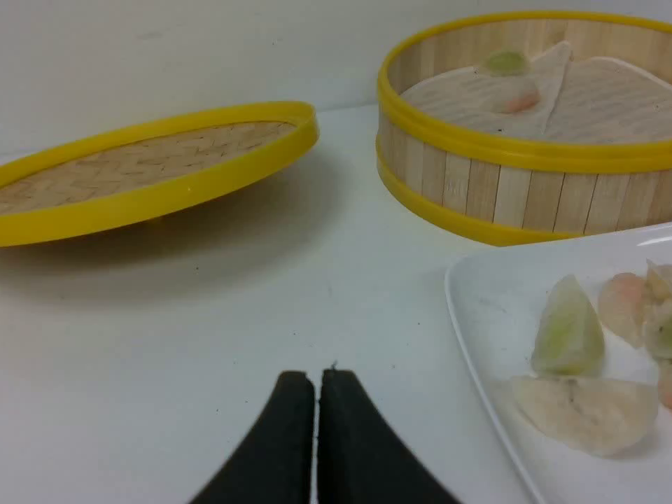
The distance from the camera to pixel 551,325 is 312 millimetres.
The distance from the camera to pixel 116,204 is 302 millimetres.
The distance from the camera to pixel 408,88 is 484 millimetres.
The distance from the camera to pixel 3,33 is 486 millimetres.
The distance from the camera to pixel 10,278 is 387 millimetres.
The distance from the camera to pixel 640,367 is 312 millimetres.
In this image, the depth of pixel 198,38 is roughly 527 millimetres.
